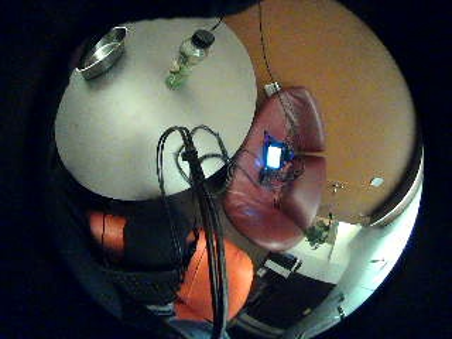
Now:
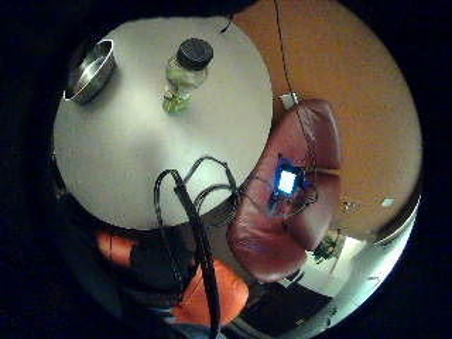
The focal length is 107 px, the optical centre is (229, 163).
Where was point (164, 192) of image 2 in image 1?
[163, 158]
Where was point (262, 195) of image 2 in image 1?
[252, 167]
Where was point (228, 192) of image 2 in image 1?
[221, 162]
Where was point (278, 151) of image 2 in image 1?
[264, 129]
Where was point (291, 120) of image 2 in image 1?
[274, 104]
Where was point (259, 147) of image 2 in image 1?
[245, 125]
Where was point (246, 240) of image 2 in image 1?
[242, 208]
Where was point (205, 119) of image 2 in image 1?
[199, 96]
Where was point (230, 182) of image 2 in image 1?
[223, 153]
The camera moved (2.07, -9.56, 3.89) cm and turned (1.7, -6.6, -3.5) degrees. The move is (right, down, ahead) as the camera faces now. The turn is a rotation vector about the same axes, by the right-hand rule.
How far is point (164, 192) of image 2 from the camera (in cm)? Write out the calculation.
In image 1: (163, 158)
Lens distortion: too large to triangulate
Depth ≈ 25.8 cm
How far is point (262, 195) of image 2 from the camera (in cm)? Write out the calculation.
In image 1: (252, 167)
Lens distortion: small
Without the rotation = (252, 167) rotated by (-1.7, 6.6, 3.5) degrees = (265, 172)
Disparity in y = 172 - 195 = -23 px
Pixels from centre = 172 - 163 = 9 px
Depth = (focal length · move down - pixels from centre · move ahead) / disparity = (107 · (-9.56) - 9 · 3.89) / (-23) = (-1022.92 - 35.01) / (-23) = -1057.93 / (-23) = 46.0 cm
